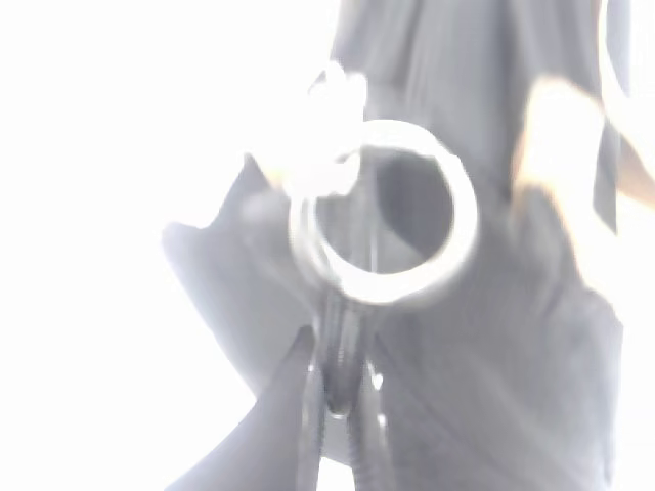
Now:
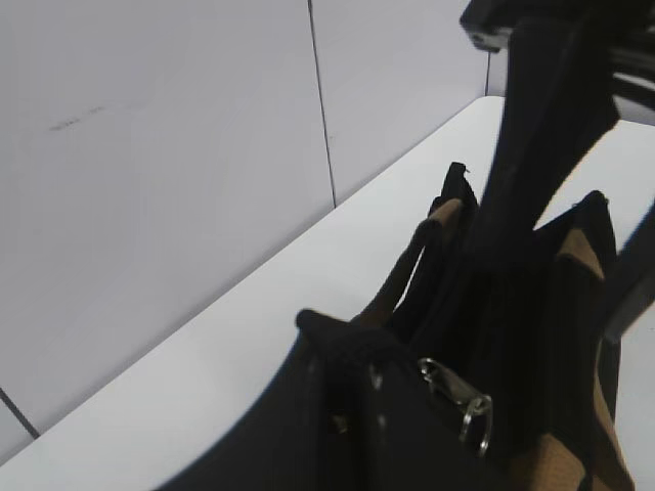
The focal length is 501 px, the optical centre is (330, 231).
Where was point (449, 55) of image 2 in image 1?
out of view
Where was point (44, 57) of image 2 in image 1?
out of view
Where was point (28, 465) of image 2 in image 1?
out of view
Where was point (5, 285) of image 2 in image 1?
out of view
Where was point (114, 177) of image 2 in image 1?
out of view
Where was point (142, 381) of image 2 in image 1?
out of view
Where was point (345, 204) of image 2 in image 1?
out of view
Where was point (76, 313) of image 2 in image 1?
out of view
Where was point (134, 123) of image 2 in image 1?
out of view
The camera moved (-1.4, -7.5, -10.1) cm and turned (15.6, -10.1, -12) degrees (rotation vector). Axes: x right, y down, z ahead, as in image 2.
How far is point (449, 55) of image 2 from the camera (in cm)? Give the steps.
Same point in image 1: out of view, so can't triangulate
Depth: about 68.8 cm
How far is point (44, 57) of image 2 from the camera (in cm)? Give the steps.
Same point in image 1: out of view, so can't triangulate
Depth: about 32.8 cm
